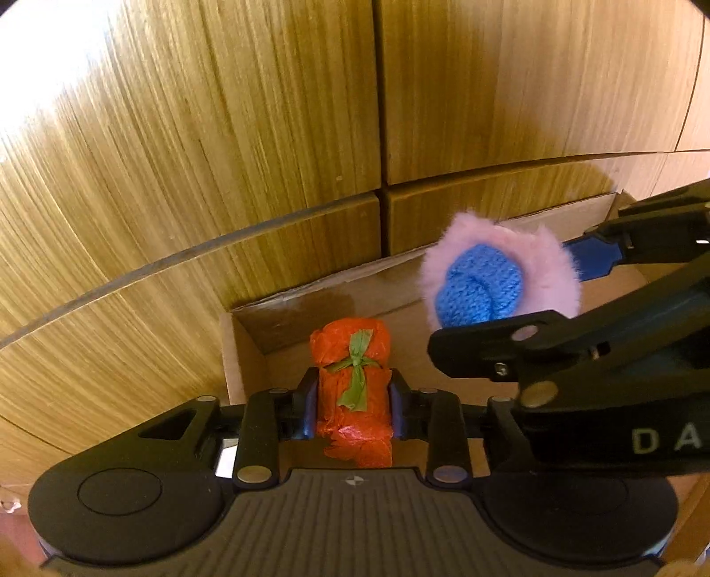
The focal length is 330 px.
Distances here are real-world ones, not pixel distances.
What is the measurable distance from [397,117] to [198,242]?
0.107 meters

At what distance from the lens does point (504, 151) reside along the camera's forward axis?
164 mm

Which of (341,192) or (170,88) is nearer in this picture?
(170,88)

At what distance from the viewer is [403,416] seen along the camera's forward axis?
0.103 meters

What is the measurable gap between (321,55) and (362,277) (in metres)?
0.113

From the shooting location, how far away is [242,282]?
0.167 meters

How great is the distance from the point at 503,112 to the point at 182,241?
0.176m

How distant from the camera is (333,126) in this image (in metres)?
0.124

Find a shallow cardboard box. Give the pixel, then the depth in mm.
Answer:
(306,306), 177 mm

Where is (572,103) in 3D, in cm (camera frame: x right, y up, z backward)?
(13.8, 12.9, -14.7)

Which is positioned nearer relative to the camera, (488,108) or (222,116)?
(222,116)

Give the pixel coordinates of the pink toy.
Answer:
(501, 275)

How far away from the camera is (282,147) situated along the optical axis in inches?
4.83

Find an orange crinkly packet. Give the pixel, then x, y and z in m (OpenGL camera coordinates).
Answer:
[350, 350], at (-0.001, -0.018, -0.135)

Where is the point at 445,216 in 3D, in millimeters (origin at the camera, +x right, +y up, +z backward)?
(51, 50, -177)

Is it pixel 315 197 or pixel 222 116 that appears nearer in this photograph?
pixel 222 116

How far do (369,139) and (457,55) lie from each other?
59 mm

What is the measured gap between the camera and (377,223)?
0.561 ft

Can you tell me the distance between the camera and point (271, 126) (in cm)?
11.5

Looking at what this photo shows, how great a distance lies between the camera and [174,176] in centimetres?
11.2
